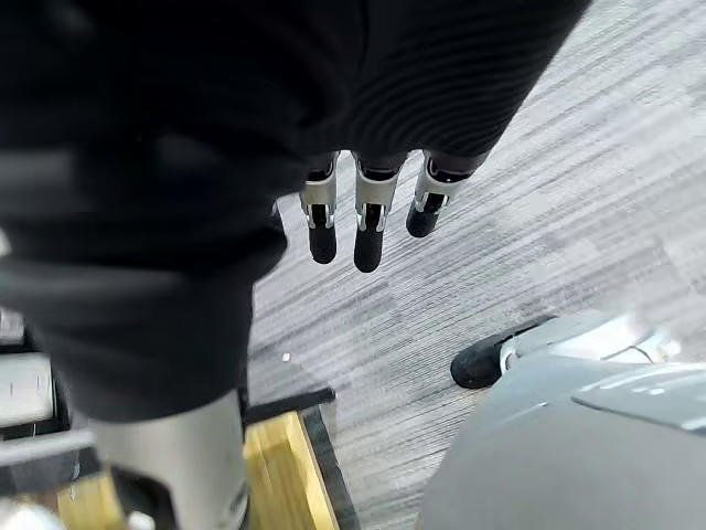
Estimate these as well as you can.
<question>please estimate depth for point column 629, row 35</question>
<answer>About 49.1 cm</answer>
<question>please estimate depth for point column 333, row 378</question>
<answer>About 61.9 cm</answer>
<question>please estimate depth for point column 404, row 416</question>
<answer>About 55.4 cm</answer>
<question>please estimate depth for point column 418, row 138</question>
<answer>About 7.3 cm</answer>
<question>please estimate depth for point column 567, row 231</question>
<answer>About 49.3 cm</answer>
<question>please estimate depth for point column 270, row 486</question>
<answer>About 52.3 cm</answer>
